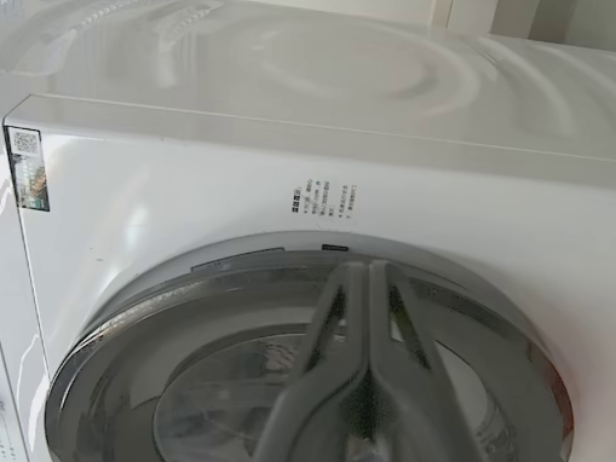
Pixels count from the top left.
### At what distance from the camera does the spot at pixel 182,150 appear (inches)? No need to be exact. Say it as you would aloud.
Seventeen inches

### Tell me how far it is between the spot at pixel 501,172 and the spot at pixel 247,292. Answer in inches. No need to be exact. Say it as you would aloud.
Eight inches

### Okay, the spot at pixel 65,313 versus the spot at pixel 466,208: which one's closer to the camera?
The spot at pixel 466,208

### Does the spot at pixel 501,172 lie beyond 42 inches of the camera?
No

